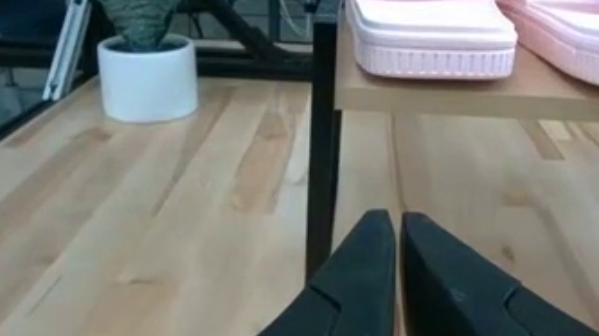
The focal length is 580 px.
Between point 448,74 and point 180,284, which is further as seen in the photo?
point 180,284

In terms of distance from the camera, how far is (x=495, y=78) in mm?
264

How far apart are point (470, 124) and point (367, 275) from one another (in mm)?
582

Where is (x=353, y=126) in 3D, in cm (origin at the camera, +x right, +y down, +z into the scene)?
(5.9, -4.5, 62.1)

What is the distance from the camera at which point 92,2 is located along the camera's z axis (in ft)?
2.330

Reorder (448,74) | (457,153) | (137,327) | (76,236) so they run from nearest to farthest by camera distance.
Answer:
1. (448,74)
2. (137,327)
3. (76,236)
4. (457,153)

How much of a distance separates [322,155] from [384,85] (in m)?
0.051

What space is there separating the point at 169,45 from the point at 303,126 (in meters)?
0.176

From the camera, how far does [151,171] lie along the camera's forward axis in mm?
528

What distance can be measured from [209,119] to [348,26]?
347mm

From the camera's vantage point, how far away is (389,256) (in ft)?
0.277

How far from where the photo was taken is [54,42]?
78.9cm

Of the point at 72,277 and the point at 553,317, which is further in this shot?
the point at 72,277

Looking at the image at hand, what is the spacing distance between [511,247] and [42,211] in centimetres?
35.2

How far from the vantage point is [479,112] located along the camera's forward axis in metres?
0.268

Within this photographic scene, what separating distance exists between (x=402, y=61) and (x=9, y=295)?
279mm

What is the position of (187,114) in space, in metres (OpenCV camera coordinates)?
(-0.120, -0.060, 0.651)

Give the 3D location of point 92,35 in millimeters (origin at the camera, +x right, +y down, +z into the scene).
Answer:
(-252, -165, 736)

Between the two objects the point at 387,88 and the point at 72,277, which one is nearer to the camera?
the point at 387,88

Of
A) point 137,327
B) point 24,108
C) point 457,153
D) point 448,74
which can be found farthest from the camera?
point 24,108

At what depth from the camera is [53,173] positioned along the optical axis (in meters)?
0.524

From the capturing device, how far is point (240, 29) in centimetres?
74.5

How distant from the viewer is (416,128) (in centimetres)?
61.7
